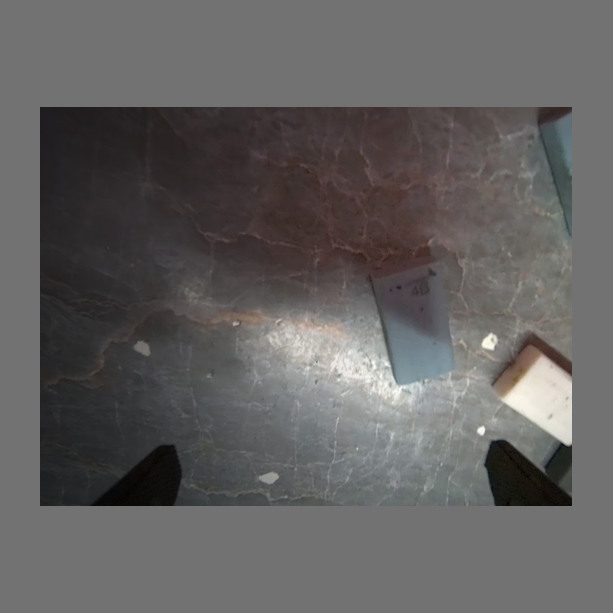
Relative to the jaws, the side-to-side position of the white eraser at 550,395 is 93 mm to the right.
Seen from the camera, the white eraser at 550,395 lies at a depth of 134 mm.
